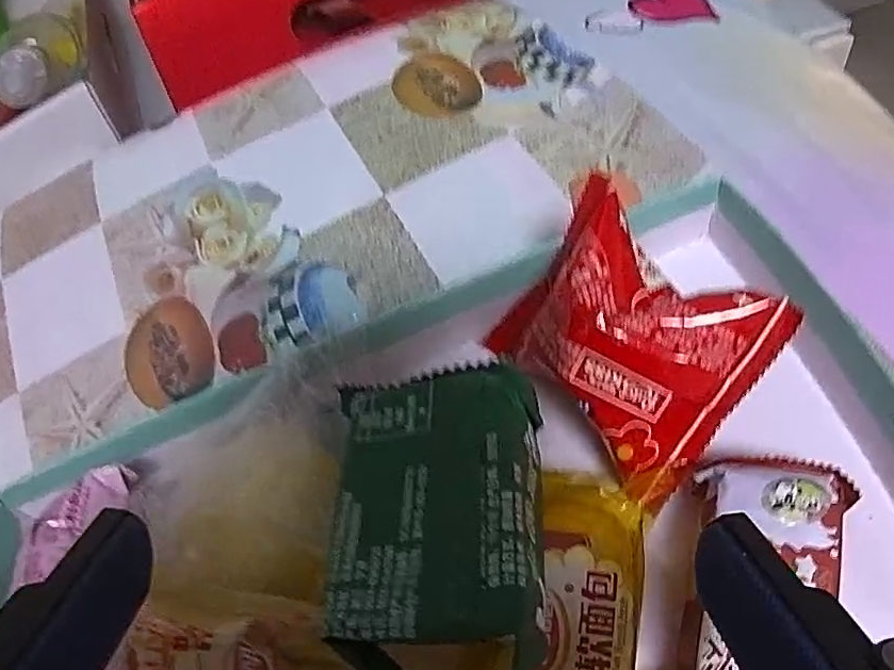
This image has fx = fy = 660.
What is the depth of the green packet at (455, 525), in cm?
13.9
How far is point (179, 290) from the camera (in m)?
0.263
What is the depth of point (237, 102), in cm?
31.6
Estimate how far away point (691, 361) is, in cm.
16.1
